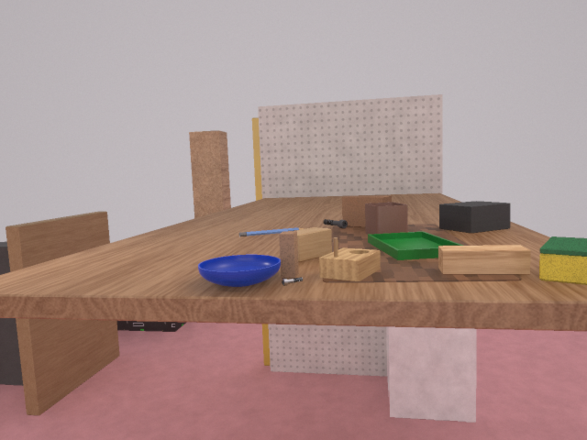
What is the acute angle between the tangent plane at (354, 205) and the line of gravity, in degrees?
0 deg

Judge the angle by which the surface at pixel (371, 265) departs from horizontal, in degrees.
90 deg

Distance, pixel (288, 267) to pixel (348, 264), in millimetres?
75 mm

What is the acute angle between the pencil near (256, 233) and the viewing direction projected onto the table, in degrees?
71 deg

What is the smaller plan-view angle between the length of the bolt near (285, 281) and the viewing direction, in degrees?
60 deg

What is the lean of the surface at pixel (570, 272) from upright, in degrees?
0 deg

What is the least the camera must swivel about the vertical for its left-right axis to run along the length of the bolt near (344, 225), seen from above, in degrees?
58 deg

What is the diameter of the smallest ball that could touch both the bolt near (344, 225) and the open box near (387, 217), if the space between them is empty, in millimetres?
82 mm

